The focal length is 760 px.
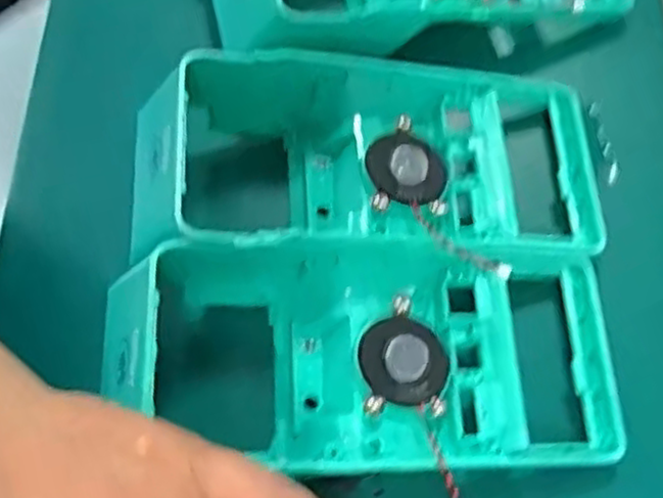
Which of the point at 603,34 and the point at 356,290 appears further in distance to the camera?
the point at 603,34

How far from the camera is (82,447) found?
8.33 inches

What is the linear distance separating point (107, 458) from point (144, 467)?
1.0 centimetres

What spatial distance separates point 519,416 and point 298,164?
0.15 m

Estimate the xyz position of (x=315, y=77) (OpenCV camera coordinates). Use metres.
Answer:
(-0.007, -0.071, 0.311)

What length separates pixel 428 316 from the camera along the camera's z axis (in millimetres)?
294

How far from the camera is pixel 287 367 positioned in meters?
0.30

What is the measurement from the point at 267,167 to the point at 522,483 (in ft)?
0.55

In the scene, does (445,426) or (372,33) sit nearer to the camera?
(445,426)

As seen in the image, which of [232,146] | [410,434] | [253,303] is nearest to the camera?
[410,434]

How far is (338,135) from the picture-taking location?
32.0 centimetres

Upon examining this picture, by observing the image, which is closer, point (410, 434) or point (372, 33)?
point (410, 434)

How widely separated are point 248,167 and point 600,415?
18.1 cm

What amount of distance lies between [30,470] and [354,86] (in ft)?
0.63

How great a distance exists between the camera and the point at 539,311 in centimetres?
30.3

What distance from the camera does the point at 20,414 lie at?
216 mm

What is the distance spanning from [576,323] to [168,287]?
15.9 cm

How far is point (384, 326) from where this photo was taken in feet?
0.92

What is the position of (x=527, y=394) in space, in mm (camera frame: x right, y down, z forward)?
(78, 57, 298)

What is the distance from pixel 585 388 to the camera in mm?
280

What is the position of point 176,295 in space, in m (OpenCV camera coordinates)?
(-0.061, 0.018, 0.299)

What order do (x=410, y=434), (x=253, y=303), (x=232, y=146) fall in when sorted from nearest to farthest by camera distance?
1. (x=410, y=434)
2. (x=253, y=303)
3. (x=232, y=146)

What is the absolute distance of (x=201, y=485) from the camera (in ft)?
0.69
